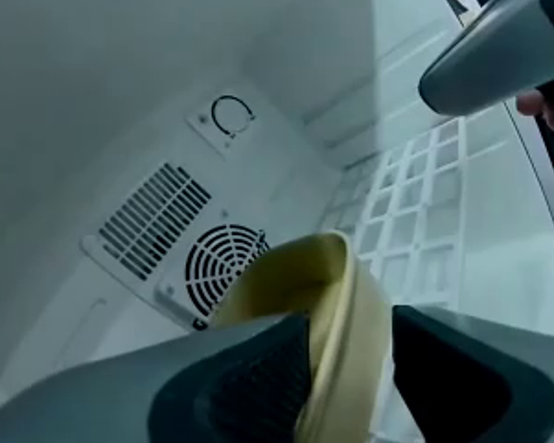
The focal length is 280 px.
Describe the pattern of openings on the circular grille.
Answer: It has curved slots arranged in concentric rings.
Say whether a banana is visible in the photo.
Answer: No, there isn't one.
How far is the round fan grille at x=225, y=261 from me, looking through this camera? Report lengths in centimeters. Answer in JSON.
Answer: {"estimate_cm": 22.7}
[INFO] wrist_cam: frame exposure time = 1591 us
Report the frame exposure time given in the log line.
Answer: The frame exposure time is 1591 us.
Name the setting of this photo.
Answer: Inside a white refrigerator or freezer
